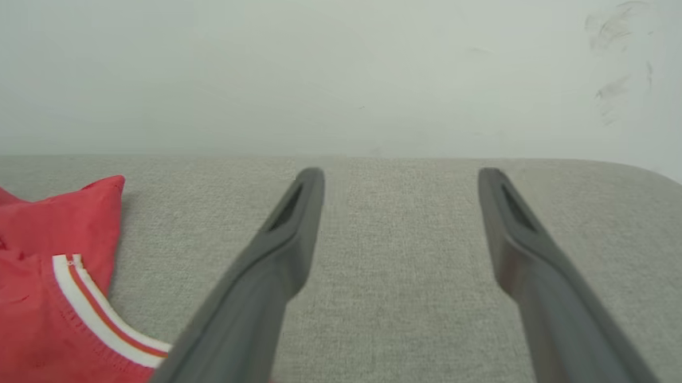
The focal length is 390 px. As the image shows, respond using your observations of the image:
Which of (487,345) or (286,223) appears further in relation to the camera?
(487,345)

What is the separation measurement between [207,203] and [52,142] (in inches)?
18.91

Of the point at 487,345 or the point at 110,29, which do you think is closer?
the point at 487,345

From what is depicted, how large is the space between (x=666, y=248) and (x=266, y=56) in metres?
0.503

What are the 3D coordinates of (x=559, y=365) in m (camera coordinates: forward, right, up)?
(0.060, 0.035, -0.028)

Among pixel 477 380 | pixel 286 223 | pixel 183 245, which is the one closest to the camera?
pixel 286 223

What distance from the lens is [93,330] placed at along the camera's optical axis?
0.222 meters

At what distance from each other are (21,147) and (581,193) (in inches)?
31.80

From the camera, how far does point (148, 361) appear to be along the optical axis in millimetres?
212

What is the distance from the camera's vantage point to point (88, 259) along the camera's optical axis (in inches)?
10.63

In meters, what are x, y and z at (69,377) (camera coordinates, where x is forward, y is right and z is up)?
(0.202, -0.126, -0.087)

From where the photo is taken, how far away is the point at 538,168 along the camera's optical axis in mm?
377

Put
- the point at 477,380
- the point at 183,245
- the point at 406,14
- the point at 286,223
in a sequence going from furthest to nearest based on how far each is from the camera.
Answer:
the point at 406,14
the point at 183,245
the point at 477,380
the point at 286,223

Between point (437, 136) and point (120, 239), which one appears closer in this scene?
point (120, 239)

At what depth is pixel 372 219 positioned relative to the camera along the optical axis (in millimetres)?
306

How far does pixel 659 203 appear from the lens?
31.7 cm

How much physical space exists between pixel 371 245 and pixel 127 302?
5.92 inches

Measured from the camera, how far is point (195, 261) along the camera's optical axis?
275mm

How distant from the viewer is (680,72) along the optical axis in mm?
481

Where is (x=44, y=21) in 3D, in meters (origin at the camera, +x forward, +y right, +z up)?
(0.553, -0.404, 0.232)

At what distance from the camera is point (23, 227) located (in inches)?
11.23

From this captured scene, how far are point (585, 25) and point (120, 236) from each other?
57.4 centimetres

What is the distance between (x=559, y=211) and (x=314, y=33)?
382 millimetres
